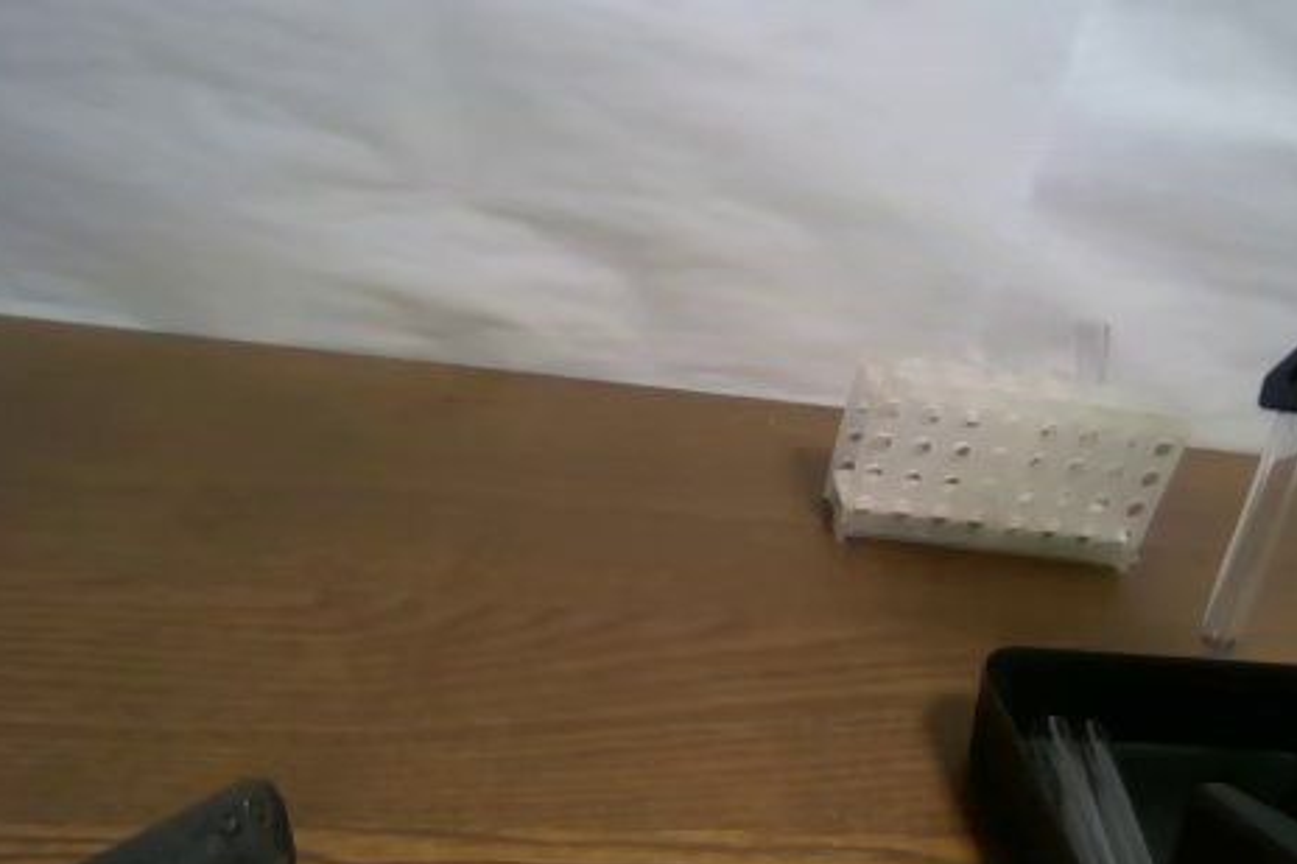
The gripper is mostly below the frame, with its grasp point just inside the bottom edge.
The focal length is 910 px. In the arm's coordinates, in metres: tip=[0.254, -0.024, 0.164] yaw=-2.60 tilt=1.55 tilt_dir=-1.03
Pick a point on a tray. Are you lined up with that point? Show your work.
Tray: pixel (1248, 711)
Going straight down, the gripper lands: below the picture
Error right in the picture ≈ 0.237 m
Error up in the picture ≈ 0.245 m
Picture right, in the arm's axes = (cos(yaw), sin(yaw)) = (cos(-2.60), sin(-2.60)) = (-0.857, -0.516)
Picture up, in the arm's axes = (-sin(yaw), cos(yaw)) = (0.516, -0.857)
Move = error right × picture right + error up × picture up = 0.237 × (-0.857, -0.516) + 0.245 × (0.516, -0.857) = (-0.077, -0.332) m
Goal = tip + move = (0.254, -0.024) + (-0.077, -0.332) = (0.177, -0.356) m
Length of the move = √((-0.077)² + (-0.332)²) = 0.341 m
Lined up (within 0.02 m)? 0.341 ≥ 0.02, so no
